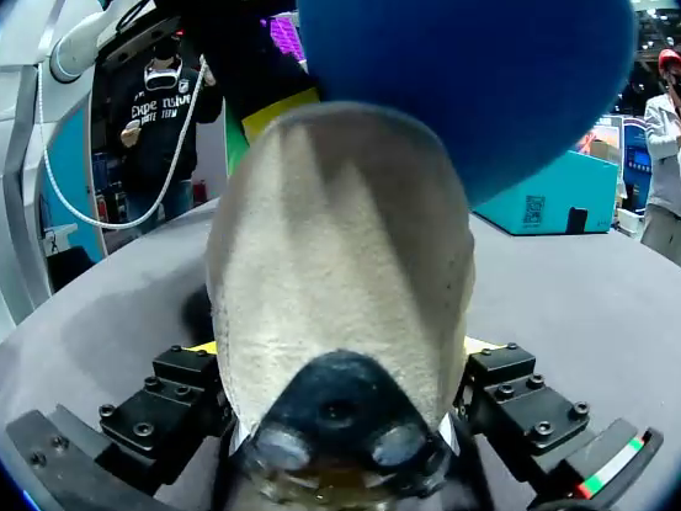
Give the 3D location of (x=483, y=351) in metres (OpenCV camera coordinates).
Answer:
(0.050, 0.035, 0.078)

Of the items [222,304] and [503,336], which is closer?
[222,304]

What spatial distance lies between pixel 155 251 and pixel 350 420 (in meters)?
0.369

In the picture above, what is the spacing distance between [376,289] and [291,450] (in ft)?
0.135

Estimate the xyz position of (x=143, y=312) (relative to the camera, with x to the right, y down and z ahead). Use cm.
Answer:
(-16.9, 5.1, 17.4)

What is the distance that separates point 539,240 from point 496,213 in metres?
0.089

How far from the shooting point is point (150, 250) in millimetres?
307

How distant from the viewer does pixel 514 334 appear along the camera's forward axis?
145 mm

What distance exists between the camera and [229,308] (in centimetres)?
5.6

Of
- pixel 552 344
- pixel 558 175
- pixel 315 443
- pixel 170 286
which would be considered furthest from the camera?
pixel 558 175

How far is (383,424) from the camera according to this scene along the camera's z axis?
0.155 feet

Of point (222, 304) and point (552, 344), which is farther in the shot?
point (552, 344)

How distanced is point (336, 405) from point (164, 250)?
0.357 meters

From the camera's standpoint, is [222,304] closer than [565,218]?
Yes

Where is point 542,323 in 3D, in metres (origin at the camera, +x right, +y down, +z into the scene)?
(0.151, 0.054, 0.148)

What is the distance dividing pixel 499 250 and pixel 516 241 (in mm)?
53

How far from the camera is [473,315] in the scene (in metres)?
0.171

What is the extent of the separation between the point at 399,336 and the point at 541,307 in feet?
0.637

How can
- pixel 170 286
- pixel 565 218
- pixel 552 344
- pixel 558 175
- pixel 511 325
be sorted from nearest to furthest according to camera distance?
1. pixel 552 344
2. pixel 511 325
3. pixel 170 286
4. pixel 558 175
5. pixel 565 218

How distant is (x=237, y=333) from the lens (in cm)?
5.6

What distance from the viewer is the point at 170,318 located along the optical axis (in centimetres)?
17.1

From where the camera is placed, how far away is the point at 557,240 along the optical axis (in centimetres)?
29.9

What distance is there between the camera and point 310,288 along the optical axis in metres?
0.051
